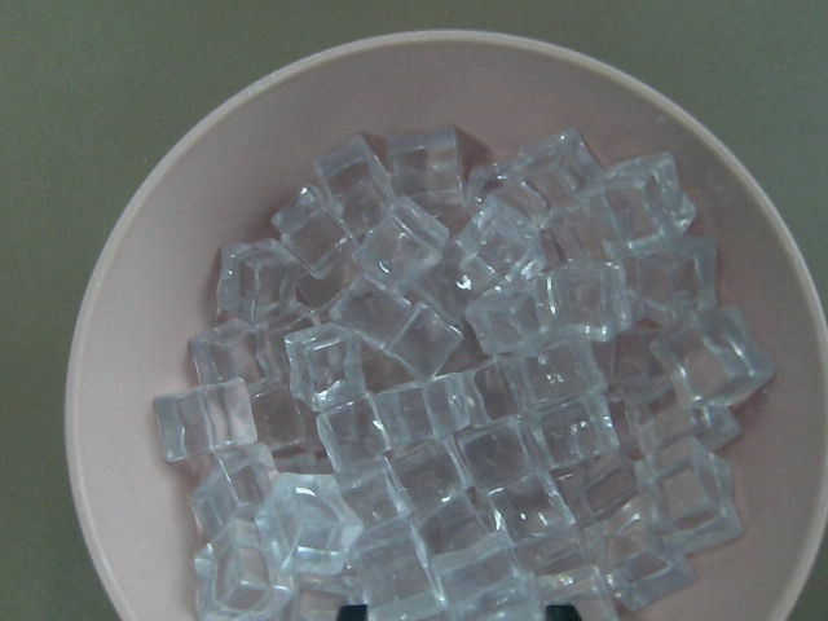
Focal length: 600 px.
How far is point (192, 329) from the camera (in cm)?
20.4
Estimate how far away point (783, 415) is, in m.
0.169
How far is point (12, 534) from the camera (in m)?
0.259
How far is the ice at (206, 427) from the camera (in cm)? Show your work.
Real span ≈ 2.1 cm
Opposite edges: (197, 386), (212, 451)
Span in the image = √((212 - 197)² + (451 - 386)²) = 67 px
Depth = focal length · real span / span in the image = 600 · 2.1 / 67 = 18.8 cm
